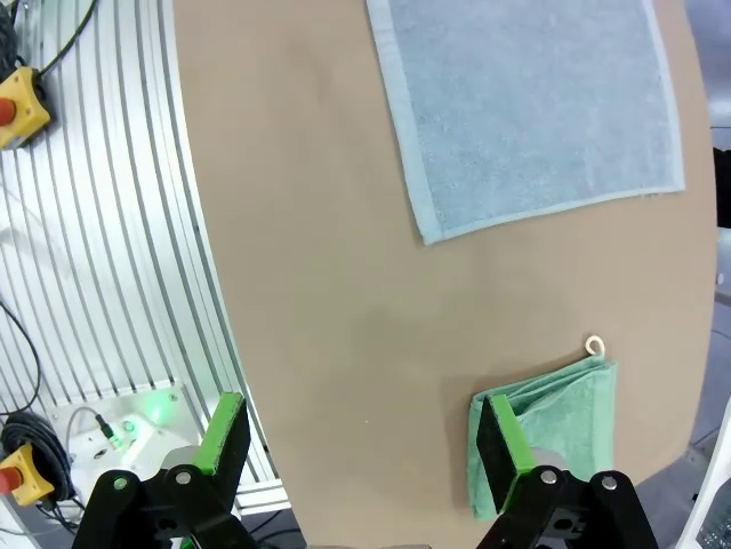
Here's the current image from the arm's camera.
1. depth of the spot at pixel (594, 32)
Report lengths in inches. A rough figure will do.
Approximately 13 inches
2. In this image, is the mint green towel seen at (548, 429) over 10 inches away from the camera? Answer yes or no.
Yes
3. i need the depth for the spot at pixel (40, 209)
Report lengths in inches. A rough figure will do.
Approximately 16 inches
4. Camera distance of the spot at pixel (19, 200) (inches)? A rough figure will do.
Approximately 16 inches
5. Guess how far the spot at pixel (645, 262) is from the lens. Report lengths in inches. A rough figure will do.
Approximately 15 inches
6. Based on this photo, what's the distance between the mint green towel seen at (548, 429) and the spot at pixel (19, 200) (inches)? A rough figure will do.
Approximately 27 inches
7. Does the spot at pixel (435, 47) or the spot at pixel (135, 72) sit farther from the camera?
The spot at pixel (135, 72)
